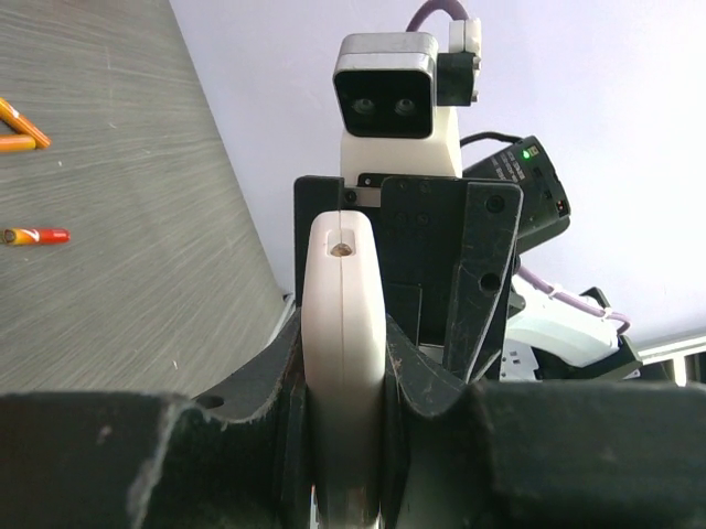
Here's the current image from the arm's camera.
> checking depth order, the table at pixel (132, 276) or the point at (185, 195) nearer the camera?
the table at pixel (132, 276)
> I'd like to know the distance between the point at (185, 195) and the table at pixel (132, 276). In cm, please. No need to be exact.
17 centimeters
> Range to the point at (624, 34), in cm? No need to be exact.
66 centimeters
> Distance of the point at (528, 481) from the lens, in cm? No need to be exact.
4 centimeters
> Camera distance of the point at (47, 345), in cm? No need to be exact.
27 centimeters
> Which is the closer of the two, the point at (322, 90) or the point at (331, 498)?
the point at (331, 498)
